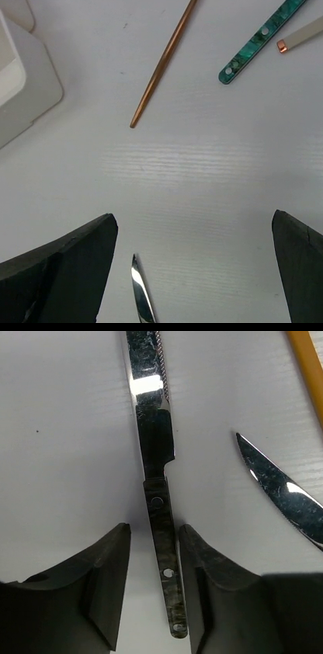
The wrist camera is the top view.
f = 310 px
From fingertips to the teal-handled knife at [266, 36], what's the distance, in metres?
About 0.193 m.
